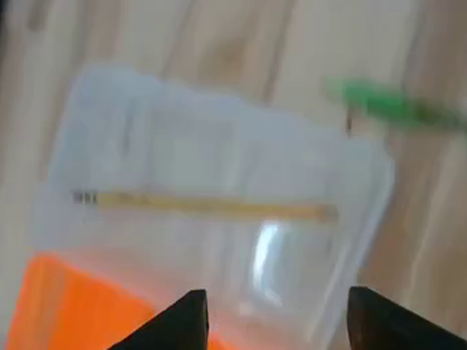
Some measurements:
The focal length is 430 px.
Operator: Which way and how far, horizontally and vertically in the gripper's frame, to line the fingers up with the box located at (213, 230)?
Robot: 3.0 cm left, then 4.1 cm down
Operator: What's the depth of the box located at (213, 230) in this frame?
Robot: 28.9 cm
